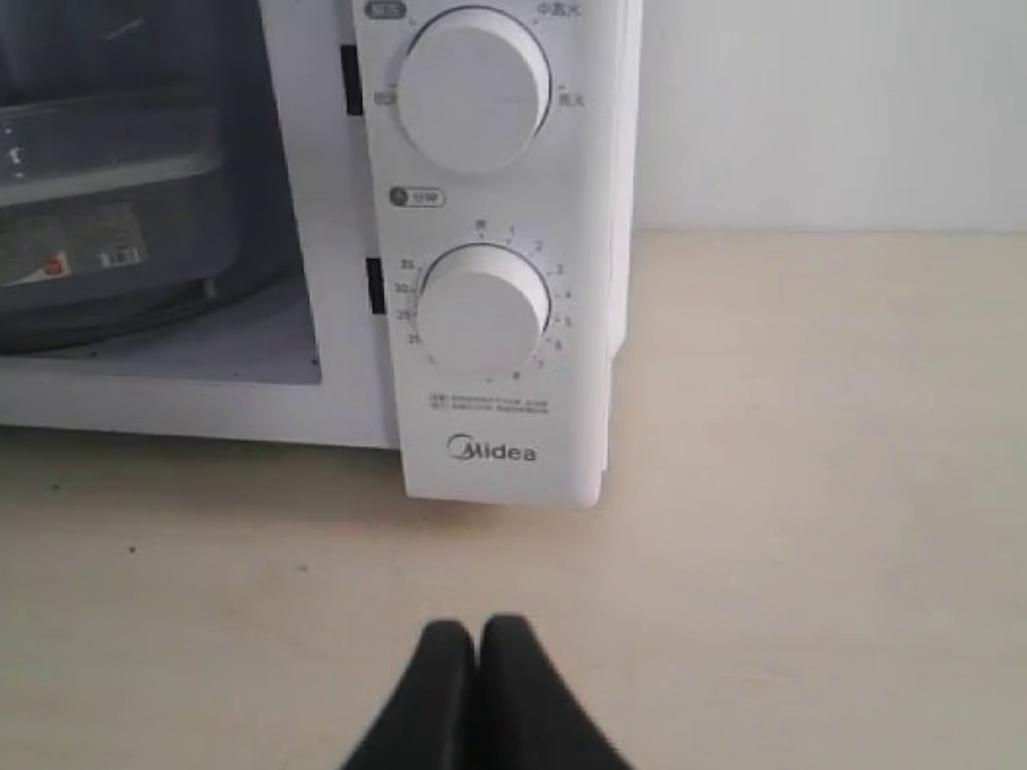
What would you say the width of the dial panel is? (in centimeters)
=> Approx. 4.6 cm
If you stretched a string from the dial panel at x=492, y=294 straight to the container at x=40, y=206, how long would it be? (in centimeters)
=> Approx. 23.2 cm
